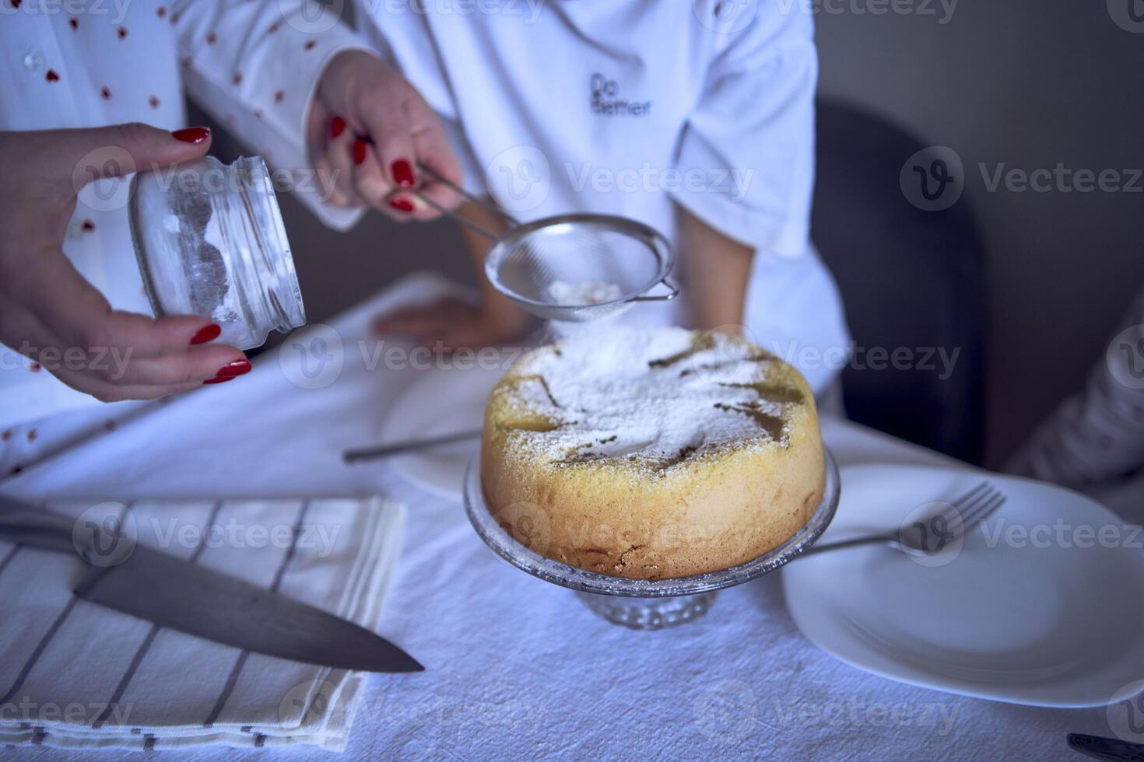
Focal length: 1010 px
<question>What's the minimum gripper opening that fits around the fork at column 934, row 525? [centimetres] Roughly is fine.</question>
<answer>2 centimetres.</answer>
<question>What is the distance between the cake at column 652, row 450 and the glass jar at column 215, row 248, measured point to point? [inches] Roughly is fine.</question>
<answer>10 inches.</answer>
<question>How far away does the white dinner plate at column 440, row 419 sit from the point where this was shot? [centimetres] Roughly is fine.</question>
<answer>74 centimetres.</answer>
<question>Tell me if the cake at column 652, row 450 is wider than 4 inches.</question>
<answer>Yes.</answer>
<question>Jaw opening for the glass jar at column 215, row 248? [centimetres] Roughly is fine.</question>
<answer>8 centimetres.</answer>
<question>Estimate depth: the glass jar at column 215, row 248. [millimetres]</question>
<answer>504 millimetres.</answer>
